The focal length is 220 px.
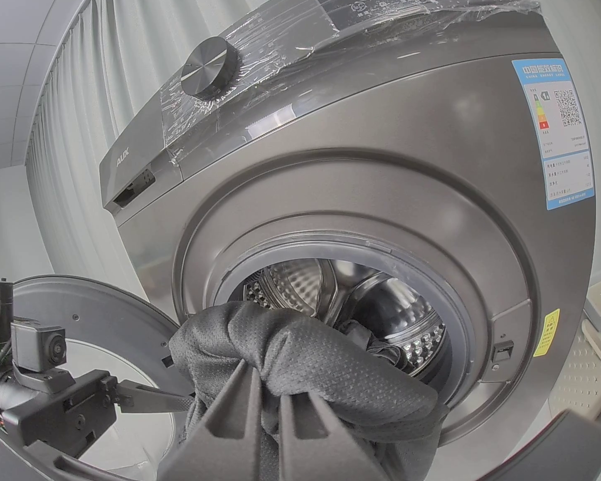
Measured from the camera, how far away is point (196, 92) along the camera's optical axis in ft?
0.487

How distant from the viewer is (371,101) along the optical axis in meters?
0.134

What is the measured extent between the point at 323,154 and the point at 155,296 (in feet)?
1.106

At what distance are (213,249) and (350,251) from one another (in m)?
0.153

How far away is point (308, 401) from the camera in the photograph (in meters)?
0.061

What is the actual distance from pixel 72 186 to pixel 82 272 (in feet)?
2.836

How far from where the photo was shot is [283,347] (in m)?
0.064

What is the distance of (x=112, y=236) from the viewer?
1.102 metres

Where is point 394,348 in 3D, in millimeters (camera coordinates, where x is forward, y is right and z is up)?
(419, 205, -225)

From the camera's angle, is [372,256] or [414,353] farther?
[414,353]

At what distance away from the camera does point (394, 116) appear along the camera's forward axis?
0.440 feet

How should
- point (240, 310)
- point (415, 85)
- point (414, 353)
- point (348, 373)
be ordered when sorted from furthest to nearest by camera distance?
point (414, 353), point (415, 85), point (240, 310), point (348, 373)

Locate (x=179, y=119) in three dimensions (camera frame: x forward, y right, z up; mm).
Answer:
(176, -117, 123)

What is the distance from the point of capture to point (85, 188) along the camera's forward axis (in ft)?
3.489

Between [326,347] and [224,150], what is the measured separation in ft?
0.586

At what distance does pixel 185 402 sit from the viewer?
0.468 feet

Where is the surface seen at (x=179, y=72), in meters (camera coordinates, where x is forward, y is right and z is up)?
(0.171, -0.122, 0.182)

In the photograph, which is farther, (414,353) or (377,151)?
(414,353)

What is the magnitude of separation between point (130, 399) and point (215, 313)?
14.3 cm

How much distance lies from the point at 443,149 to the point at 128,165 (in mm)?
340

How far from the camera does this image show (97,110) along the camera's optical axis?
2.718 feet

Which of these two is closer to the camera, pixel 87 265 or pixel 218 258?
pixel 218 258

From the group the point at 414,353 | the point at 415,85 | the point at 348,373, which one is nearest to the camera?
the point at 348,373
